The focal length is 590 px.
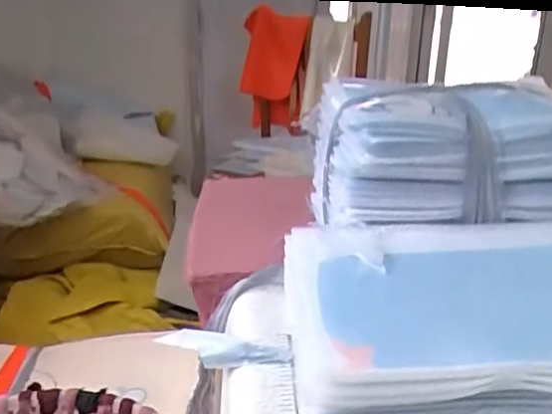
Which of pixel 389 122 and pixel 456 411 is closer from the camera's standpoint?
pixel 456 411

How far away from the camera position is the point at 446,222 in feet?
1.69

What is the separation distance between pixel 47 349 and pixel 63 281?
0.29 m

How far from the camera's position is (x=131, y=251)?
5.554ft

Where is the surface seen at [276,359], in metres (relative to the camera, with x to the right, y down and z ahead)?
(0.000, 0.113, 0.436)

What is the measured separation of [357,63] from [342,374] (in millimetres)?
1699

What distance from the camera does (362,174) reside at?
19.68 inches

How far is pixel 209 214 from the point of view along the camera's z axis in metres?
0.78

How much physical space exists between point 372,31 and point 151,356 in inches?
45.97

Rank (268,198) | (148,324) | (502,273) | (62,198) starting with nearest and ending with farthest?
(502,273), (268,198), (148,324), (62,198)

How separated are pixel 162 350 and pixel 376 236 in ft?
2.71

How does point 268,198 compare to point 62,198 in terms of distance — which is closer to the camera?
point 268,198

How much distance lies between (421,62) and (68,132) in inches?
39.53

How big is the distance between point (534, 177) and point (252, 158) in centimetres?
156.4

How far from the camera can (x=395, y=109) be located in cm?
49.6

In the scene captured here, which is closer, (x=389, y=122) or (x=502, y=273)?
(x=502, y=273)

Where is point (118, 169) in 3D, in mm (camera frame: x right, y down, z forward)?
(-498, -118, 1887)

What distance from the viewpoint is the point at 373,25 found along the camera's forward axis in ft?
5.86

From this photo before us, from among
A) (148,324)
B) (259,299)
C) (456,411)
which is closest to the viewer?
(456,411)

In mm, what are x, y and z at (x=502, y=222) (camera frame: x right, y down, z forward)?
(200, 14, 516)

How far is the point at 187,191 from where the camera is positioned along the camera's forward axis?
7.105ft

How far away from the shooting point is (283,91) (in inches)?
80.15

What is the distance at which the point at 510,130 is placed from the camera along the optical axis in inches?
19.73
